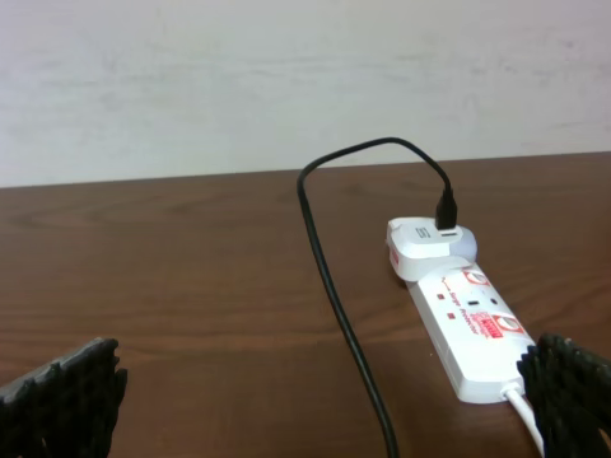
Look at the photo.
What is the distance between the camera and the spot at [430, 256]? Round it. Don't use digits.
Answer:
Thirty-six centimetres.
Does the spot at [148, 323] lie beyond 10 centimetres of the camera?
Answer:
Yes.
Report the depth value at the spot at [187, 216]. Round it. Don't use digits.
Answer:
Fifty-one centimetres.
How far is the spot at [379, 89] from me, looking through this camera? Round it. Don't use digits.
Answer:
Fifty-seven centimetres.
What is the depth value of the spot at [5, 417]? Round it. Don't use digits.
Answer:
Seven centimetres.
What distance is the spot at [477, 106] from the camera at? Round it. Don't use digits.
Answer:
Fifty-nine centimetres.
